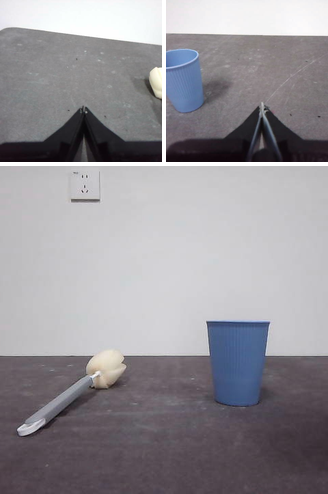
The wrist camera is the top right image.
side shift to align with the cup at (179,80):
left by 13.7 centimeters
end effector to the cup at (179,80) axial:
12.3 centimeters
